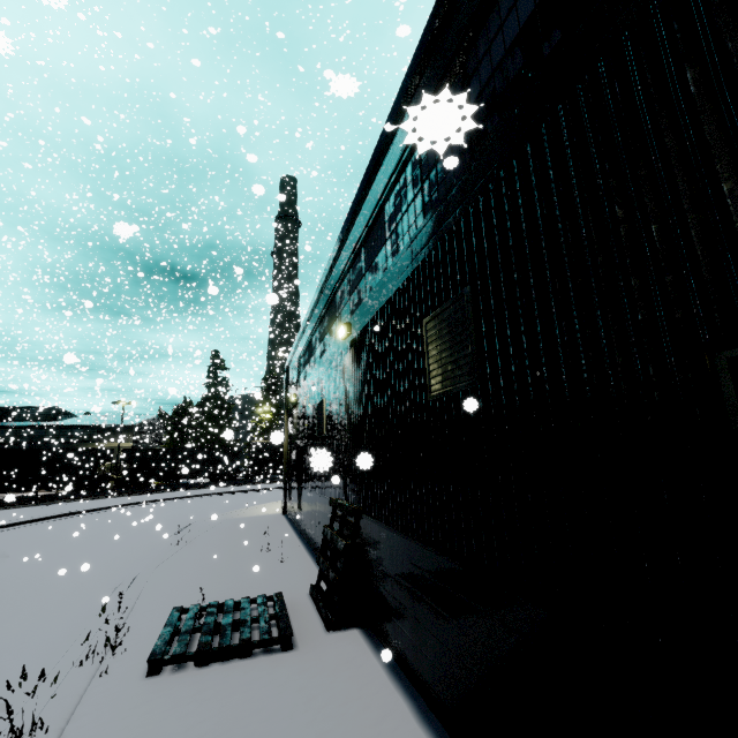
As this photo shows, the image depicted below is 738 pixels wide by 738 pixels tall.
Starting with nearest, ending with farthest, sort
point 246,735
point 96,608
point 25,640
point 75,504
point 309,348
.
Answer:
point 246,735 → point 25,640 → point 96,608 → point 309,348 → point 75,504

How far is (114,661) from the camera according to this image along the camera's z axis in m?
5.37

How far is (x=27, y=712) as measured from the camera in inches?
181

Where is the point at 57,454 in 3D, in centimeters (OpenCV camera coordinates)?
(-2861, 788, 3384)

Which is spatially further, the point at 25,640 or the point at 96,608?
the point at 96,608

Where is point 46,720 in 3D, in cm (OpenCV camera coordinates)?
(-358, 390, 410)

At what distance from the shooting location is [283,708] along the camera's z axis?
4211 mm

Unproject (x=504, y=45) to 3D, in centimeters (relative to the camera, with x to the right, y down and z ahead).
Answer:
(130, -311, 355)

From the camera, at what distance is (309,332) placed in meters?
13.7

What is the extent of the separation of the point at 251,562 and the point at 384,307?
8461 mm

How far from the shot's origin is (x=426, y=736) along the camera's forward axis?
374 centimetres

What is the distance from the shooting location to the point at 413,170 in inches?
217

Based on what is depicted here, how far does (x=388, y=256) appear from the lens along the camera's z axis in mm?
6406

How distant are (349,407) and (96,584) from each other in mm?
8553

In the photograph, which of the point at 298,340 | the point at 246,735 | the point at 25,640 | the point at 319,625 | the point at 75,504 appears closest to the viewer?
the point at 246,735

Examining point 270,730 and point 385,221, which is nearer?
point 270,730

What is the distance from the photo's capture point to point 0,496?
124 feet

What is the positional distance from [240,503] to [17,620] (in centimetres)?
1954

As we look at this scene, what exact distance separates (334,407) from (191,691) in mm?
5695

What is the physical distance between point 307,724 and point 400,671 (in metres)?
1.41

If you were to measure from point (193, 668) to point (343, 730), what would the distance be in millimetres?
2538

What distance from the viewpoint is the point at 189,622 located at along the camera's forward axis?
6.11 m

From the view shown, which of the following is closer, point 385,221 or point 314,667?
point 314,667
